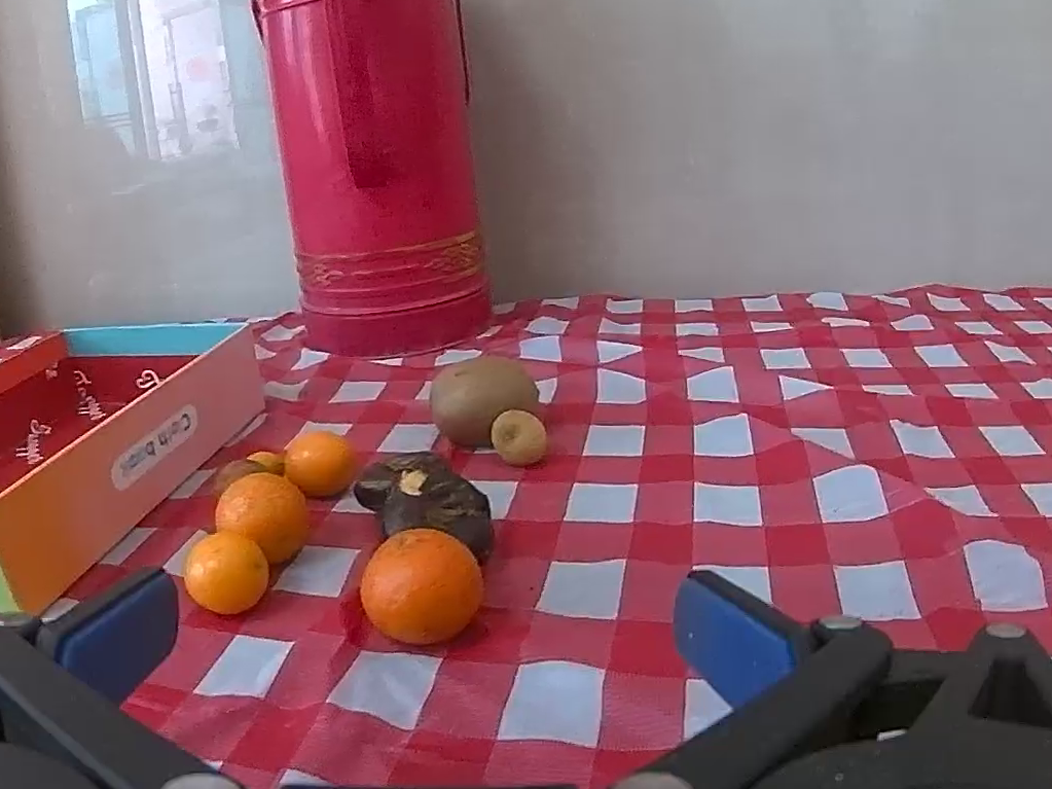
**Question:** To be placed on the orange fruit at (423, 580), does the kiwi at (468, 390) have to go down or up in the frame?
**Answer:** Down

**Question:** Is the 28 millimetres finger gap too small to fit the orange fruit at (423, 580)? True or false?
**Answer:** True

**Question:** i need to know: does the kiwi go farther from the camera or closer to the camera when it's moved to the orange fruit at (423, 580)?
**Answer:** Closer

